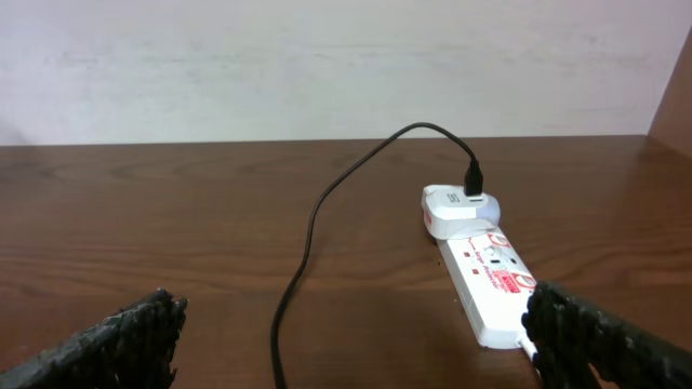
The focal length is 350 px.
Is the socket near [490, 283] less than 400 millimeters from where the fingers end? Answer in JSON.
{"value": true}
